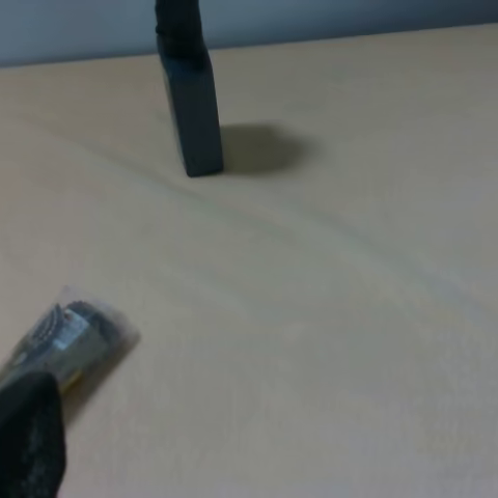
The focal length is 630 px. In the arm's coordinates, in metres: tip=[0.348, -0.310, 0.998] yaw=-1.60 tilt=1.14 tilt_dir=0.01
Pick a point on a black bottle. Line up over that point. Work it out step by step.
Black bottle: pixel (190, 93)
Spot straight below the gripper: below the image
Gap right in the image ~ -0.075 m
Gap up in the image ~ 0.351 m
Image right, in the arm's axes = (cos(yaw), sin(yaw)) = (cos(-1.60), sin(-1.60)) = (-0.029, -1.000)
Image up, in the arm's axes = (-sin(yaw), cos(yaw)) = (1.000, -0.029)
Move = gap right * image right + gap up * image up = -0.075 * (-0.029, -1.000) + 0.351 * (1.000, -0.029) = (0.353, 0.065) m
Target = tip + move = (0.348, -0.310) + (0.353, 0.065) = (0.701, -0.245) m
Length of the move = sqrt(0.353**2 + 0.065**2) = 0.359 m
Lined up before the move (within 0.02 m)? 0.359 >= 0.02, so no
